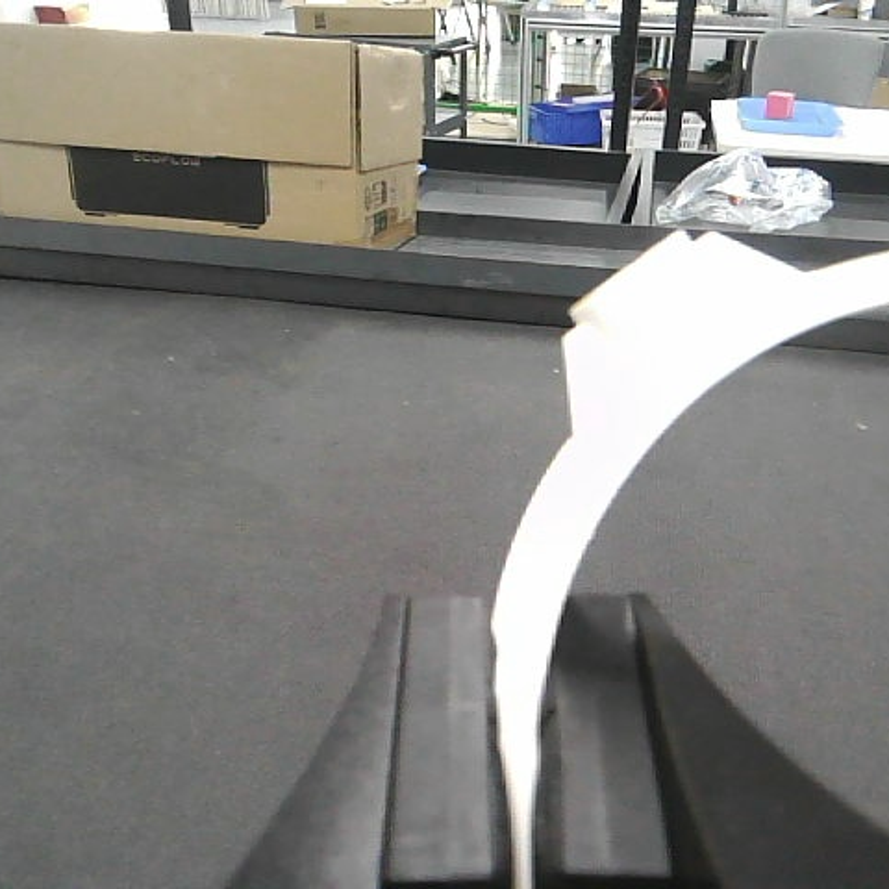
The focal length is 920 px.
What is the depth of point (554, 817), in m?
0.081
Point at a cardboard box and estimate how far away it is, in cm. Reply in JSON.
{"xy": [186, 121], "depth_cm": 102.7}
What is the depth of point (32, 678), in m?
0.584
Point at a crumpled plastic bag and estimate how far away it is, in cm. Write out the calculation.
Pixel: (749, 186)
Endpoints: (678, 185), (832, 196)
Apparent size = sqrt((832 - 678)**2 + (196 - 185)**2) = 154 px
Actual size ~ 28.1 cm
Distance = focal length * actual size / apparent size = 920 * 28.1 / 154 = 167.9 cm
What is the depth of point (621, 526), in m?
0.738
